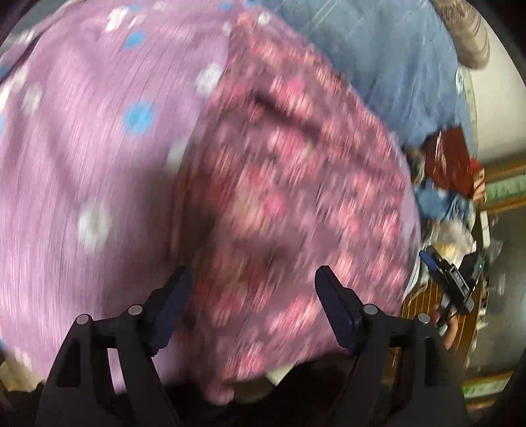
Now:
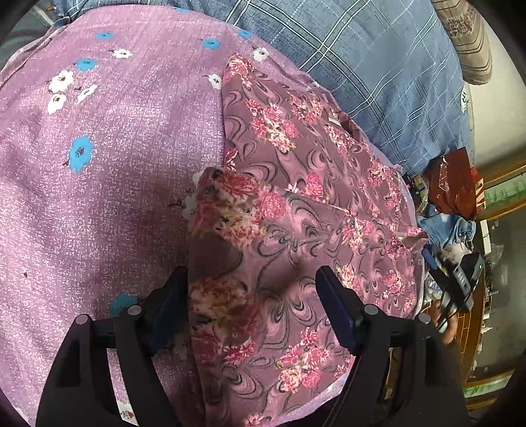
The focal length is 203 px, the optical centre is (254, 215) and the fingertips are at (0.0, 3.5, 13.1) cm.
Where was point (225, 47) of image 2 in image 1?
[236, 9]
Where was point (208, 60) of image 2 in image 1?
[223, 15]
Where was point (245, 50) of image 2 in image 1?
[251, 13]
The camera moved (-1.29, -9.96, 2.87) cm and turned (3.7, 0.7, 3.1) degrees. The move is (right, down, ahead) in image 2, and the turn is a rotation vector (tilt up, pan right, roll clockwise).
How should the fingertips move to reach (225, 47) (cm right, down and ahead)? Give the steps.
Same point in image 1: (236, 9)
Lens distortion: too large to triangulate
Estimated depth ≈ 16.8 cm
Right of the camera ≈ -3.3 cm
Down from the camera ≈ -18.9 cm
Offset = (right, down, depth) − fingertips = (-3.3, -18.9, 16.8) − (0.0, 3.5, 13.1) = (-3.3, -22.4, 3.7) cm
Would closing now pinch that exact spot? no
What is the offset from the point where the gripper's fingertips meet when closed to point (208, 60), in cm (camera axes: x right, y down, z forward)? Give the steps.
Same point in image 1: (223, 15)
Lens distortion: too large to triangulate
Estimated depth ≈ 15.2 cm
Right of the camera ≈ -4.5 cm
Down from the camera ≈ -15.3 cm
Offset = (right, down, depth) − fingertips = (-4.5, -15.3, 15.2) − (0.0, 3.5, 13.1) = (-4.5, -18.8, 2.1) cm
Would closing now pinch that exact spot? no
